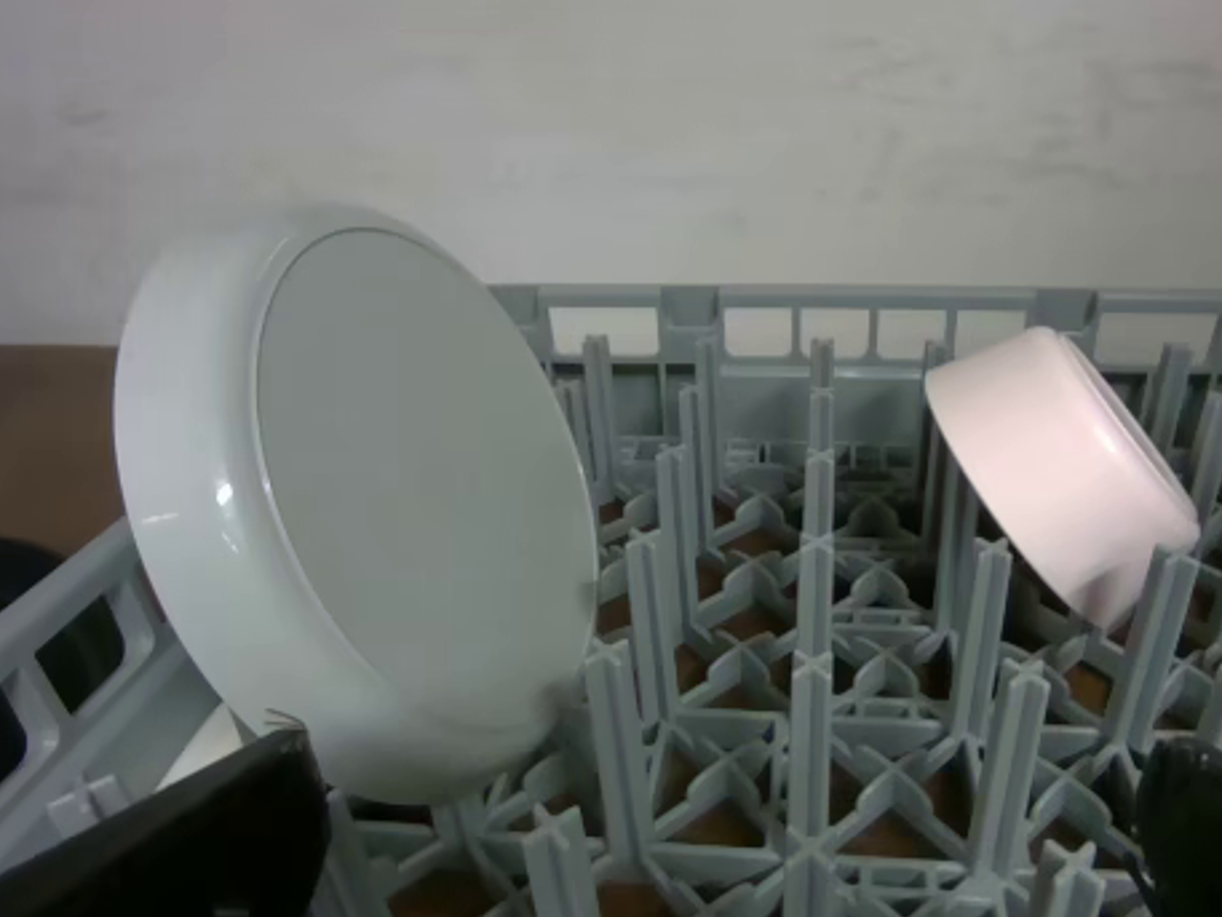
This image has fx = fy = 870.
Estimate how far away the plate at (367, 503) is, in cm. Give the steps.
True span ≈ 15.6 cm
Edge pixels: (259, 221), (459, 791)
Span in pixels = √((459 − 259)² + (791 − 221)²) = 604 px
Depth = focal length × true span / span in pixels = 870 × 15.6 / 604 = 22.5 cm
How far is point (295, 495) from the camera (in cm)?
19.8
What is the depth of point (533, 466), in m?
0.305
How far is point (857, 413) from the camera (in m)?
0.470
